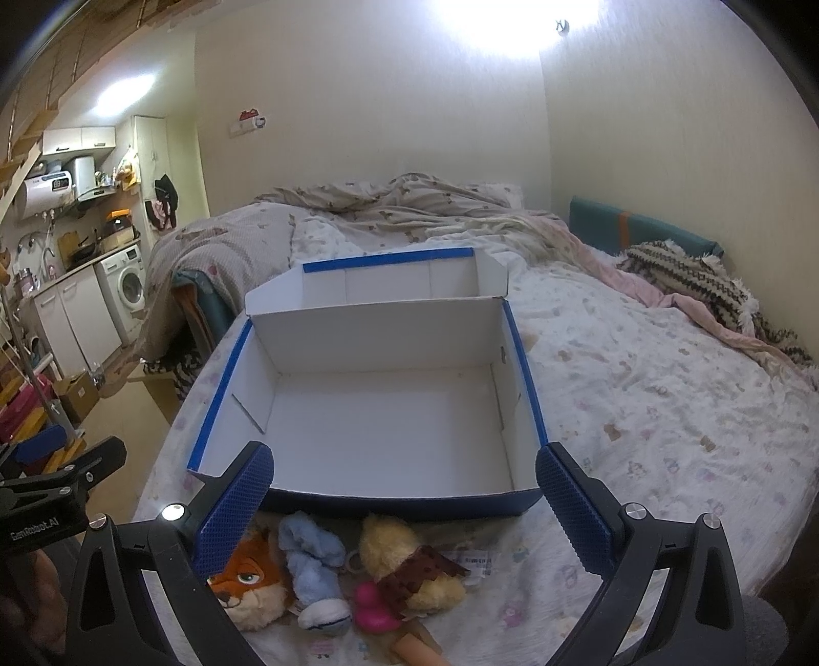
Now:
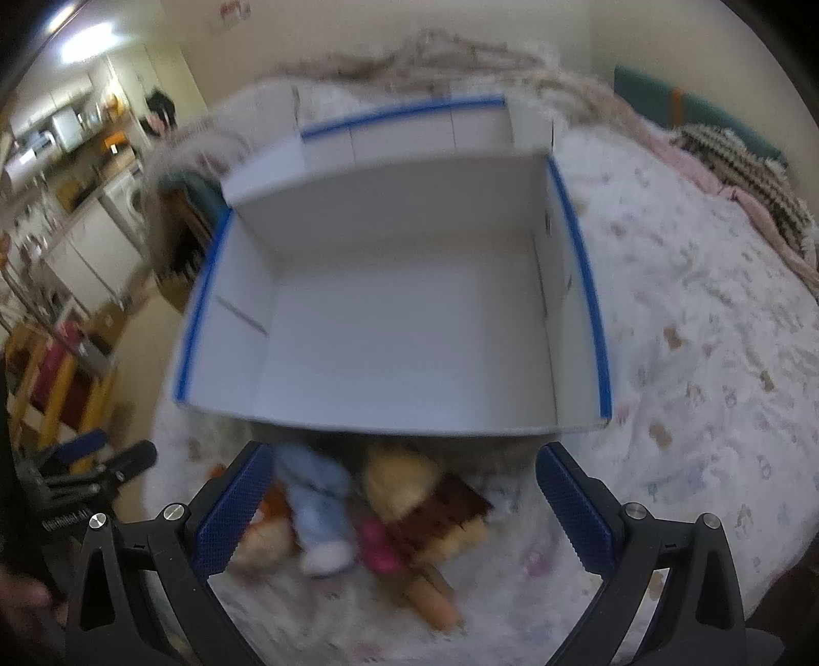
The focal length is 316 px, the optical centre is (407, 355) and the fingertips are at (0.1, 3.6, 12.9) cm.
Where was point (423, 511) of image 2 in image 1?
[415, 561]
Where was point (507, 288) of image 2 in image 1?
[471, 408]
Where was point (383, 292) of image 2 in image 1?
[369, 410]
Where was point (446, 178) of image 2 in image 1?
[425, 320]
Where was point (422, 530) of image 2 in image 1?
[415, 574]
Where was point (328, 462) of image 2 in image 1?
[328, 534]
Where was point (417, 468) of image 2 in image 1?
[407, 534]
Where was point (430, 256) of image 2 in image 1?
[408, 383]
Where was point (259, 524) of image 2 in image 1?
[254, 586]
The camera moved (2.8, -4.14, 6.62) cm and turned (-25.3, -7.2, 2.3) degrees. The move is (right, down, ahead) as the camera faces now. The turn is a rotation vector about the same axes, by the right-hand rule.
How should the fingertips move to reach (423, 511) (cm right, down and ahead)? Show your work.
In image 1: (415, 561)
Lens distortion: too large to triangulate
Depth ≈ 17.3 cm
Right of the camera ≈ 1.0 cm
Down from the camera ≈ 9.4 cm
Offset = (right, down, depth) - fingertips = (1.0, 9.4, 17.3) - (0.1, 3.6, 12.9) = (0.9, 5.8, 4.4) cm
Between the fingers? no
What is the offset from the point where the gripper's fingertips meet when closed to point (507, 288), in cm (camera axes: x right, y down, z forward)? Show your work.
In image 1: (471, 408)
Lens distortion: too large to triangulate
Depth ≈ 31.3 cm
Right of the camera ≈ 10.4 cm
Down from the camera ≈ -7.1 cm
Offset = (right, down, depth) - fingertips = (10.4, -7.1, 31.3) - (0.1, 3.6, 12.9) = (10.3, -10.7, 18.4) cm
Between the fingers? no
